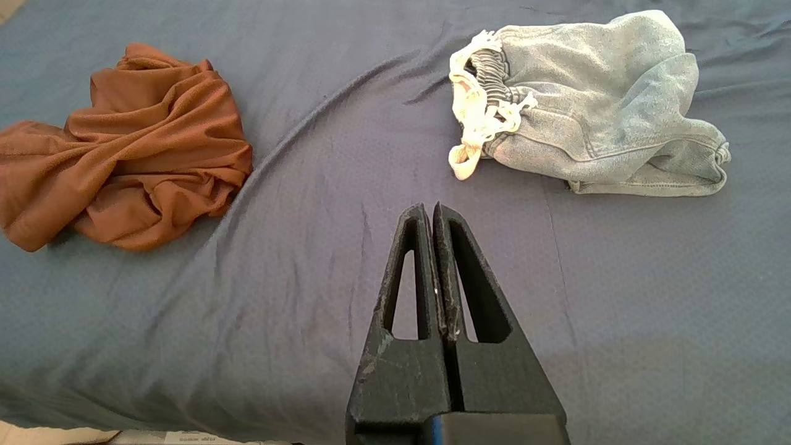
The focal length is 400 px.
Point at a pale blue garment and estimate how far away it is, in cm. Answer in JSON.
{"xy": [605, 105], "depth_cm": 35.5}
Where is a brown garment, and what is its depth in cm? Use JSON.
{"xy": [133, 144], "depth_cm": 38.2}
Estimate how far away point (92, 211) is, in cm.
38.8
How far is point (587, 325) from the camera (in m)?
0.321
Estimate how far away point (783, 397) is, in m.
0.280
